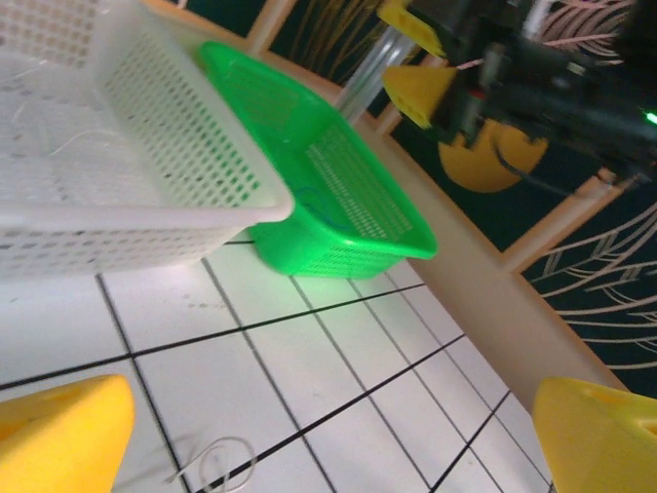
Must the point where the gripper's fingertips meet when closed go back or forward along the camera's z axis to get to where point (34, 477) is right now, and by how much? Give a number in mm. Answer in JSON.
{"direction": "back", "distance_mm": 29}

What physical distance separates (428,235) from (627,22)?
12.54 inches

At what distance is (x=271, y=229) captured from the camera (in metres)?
0.417

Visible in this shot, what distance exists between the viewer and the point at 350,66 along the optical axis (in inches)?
29.90

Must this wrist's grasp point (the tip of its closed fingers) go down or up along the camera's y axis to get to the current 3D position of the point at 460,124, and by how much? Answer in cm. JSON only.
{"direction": "up", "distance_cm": 12.8}

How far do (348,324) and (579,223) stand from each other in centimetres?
39.7

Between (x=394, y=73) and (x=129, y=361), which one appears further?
(x=394, y=73)

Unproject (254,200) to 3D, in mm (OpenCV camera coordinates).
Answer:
(-63, -42, 353)

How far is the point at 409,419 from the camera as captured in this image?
0.411 meters

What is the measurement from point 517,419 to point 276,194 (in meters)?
0.460

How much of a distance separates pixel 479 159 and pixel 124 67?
54.0 centimetres

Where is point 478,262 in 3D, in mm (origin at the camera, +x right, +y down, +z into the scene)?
(258, 23, 687)

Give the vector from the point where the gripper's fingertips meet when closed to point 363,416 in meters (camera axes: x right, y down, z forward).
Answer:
(0.033, 0.121, 0.280)

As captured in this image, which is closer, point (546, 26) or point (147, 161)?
point (147, 161)

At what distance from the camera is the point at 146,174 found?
41.0 cm

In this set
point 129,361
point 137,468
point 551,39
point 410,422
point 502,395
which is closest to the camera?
point 137,468

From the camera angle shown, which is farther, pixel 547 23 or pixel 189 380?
pixel 547 23

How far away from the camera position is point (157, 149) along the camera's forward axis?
41.7 cm

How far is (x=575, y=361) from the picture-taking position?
60.5 centimetres

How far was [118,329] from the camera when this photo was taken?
0.937 ft

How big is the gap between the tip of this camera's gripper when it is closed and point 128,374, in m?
0.224

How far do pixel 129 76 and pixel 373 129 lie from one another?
0.480 metres

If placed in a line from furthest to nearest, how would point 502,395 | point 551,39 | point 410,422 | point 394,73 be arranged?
point 551,39
point 502,395
point 410,422
point 394,73

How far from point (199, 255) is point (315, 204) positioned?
0.281 meters

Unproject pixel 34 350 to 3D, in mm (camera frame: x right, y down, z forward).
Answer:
(-176, 61, 242)

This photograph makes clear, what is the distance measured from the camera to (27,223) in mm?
181

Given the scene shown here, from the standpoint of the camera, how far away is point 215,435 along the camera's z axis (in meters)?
0.275
